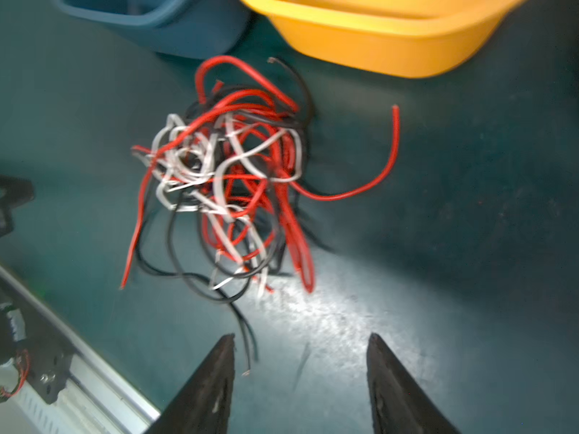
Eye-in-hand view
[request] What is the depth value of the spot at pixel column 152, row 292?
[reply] Around 9.8 in
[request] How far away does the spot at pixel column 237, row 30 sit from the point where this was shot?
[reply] Around 7.3 in
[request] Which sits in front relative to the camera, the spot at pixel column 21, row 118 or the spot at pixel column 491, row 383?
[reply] The spot at pixel column 491, row 383
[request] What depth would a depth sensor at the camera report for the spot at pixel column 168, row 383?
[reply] Around 9.4 in
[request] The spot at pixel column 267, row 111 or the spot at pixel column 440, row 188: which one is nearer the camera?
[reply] The spot at pixel column 440, row 188
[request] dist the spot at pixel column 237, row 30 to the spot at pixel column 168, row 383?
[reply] Around 11.7 in
